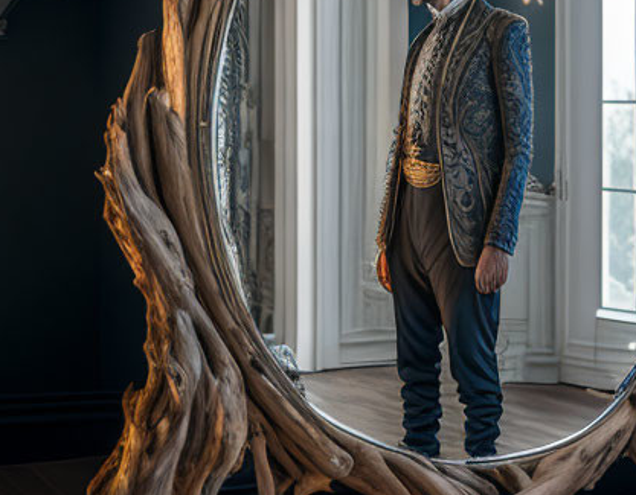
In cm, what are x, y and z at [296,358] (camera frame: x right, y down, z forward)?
(-4, 22, 258)

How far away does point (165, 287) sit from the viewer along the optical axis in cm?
246

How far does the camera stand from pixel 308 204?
8.45 feet

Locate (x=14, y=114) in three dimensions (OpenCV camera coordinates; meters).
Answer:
(-0.60, -0.26, 2.59)

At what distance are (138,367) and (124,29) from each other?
0.68 metres

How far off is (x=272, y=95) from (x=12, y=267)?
63 cm

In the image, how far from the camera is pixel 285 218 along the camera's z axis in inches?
101

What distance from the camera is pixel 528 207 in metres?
2.72

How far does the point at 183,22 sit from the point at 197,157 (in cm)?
26

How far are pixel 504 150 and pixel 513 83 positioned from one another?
143 millimetres

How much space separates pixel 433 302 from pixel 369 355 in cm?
18

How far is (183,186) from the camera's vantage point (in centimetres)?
248

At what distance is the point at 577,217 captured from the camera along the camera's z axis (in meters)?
2.76

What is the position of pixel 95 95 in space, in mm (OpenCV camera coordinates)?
(-447, -307, 2609)

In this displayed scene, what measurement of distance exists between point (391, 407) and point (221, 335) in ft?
1.29

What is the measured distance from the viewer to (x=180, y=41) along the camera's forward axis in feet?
8.14

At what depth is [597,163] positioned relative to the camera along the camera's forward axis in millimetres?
2771

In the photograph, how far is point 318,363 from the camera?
2600 mm
